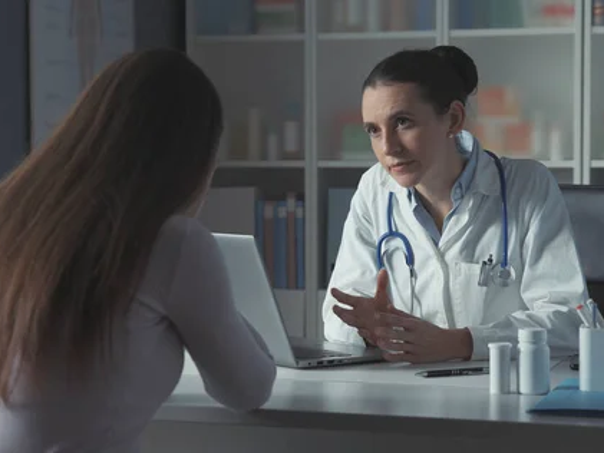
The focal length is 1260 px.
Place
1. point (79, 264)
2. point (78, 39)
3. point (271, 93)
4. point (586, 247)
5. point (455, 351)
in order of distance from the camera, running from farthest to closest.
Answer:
point (271, 93), point (78, 39), point (586, 247), point (455, 351), point (79, 264)

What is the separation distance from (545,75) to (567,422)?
2789 millimetres

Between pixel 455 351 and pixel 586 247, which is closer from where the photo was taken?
pixel 455 351

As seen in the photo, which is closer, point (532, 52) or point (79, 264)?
point (79, 264)

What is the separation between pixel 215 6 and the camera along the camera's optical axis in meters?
4.62

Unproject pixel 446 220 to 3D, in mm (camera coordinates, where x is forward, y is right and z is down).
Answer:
(2688, 307, -14)

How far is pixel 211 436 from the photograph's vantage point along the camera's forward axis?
201 cm

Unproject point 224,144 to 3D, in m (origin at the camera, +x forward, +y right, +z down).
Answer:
(4.60, -0.28, -0.30)

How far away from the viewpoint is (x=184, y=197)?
62.8 inches

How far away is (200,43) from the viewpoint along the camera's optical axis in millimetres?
4593

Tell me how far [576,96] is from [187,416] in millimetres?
2671

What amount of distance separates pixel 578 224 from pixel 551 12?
1.69m

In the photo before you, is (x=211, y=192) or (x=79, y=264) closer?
(x=79, y=264)

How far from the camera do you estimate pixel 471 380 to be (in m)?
2.10

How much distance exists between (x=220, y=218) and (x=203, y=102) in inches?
114

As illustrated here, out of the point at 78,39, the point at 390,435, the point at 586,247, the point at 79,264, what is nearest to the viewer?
the point at 79,264

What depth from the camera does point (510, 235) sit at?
2633 millimetres

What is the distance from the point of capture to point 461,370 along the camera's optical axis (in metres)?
2.18

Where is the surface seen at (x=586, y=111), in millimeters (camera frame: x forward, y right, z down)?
(4197, 937, -381)

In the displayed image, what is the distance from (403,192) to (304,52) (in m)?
1.81

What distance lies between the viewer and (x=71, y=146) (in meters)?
1.56

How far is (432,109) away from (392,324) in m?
0.58

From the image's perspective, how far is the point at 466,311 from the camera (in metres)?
2.64
